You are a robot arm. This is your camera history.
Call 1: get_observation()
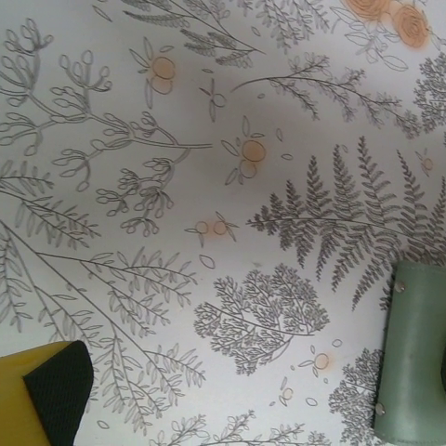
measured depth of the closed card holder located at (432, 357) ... 0.21 m
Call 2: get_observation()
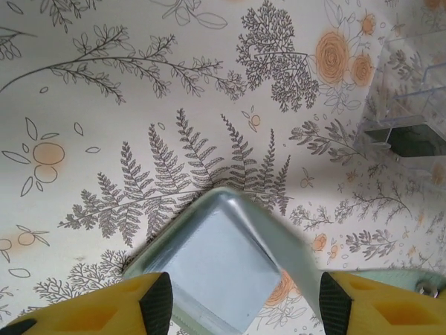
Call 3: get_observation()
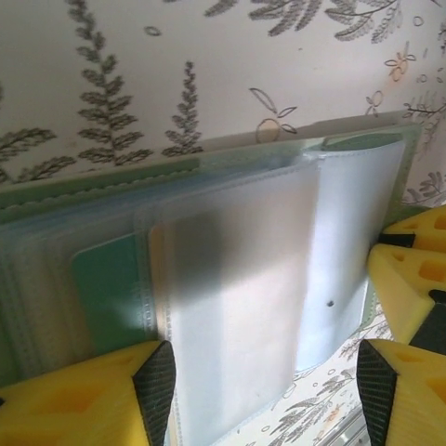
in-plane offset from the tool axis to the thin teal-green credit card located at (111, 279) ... 0.04 m to the left and 0.02 m up
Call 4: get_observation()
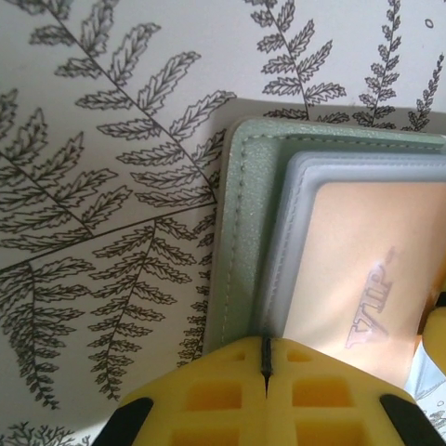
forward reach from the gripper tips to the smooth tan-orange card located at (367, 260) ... 0.01 m
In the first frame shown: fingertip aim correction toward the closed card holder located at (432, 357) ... 0.10 m to the right and 0.09 m down
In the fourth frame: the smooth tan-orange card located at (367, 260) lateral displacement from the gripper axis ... 0.03 m to the right
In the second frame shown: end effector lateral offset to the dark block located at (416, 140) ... 0.17 m to the right
